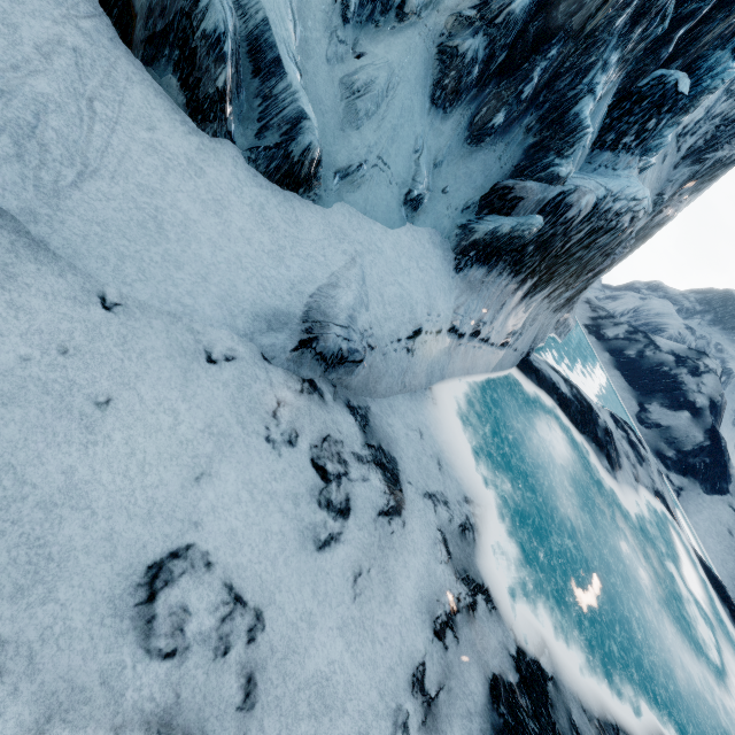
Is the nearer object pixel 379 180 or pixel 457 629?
pixel 457 629

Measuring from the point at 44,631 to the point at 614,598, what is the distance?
46.4ft

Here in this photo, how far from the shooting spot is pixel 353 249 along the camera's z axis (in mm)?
7020

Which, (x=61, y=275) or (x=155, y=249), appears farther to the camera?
(x=155, y=249)

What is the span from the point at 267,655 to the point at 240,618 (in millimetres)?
459

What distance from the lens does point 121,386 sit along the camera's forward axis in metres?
3.83

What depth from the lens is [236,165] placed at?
5562mm

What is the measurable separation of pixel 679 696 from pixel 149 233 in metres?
18.0

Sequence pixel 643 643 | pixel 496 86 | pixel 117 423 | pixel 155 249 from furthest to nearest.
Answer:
pixel 643 643, pixel 496 86, pixel 155 249, pixel 117 423

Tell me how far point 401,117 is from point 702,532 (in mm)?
30868

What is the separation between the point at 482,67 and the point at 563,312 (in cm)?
1862

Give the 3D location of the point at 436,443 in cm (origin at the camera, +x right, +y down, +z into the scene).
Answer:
(153, 168, 807)

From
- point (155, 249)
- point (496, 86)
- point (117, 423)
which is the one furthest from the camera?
point (496, 86)

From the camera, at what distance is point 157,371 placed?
4.15 metres

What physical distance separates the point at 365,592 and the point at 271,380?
3028 mm

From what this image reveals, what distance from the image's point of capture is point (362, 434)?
6051mm

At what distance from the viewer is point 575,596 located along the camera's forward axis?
9680 mm

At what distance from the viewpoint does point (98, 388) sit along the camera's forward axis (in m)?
3.67

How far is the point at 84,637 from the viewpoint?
9.02 ft

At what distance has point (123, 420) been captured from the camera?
370 cm

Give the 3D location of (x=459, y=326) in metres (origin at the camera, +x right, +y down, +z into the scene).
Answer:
(2.46, -1.09, 9.79)

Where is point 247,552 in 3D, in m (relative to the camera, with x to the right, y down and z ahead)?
(-1.27, 1.96, 3.89)
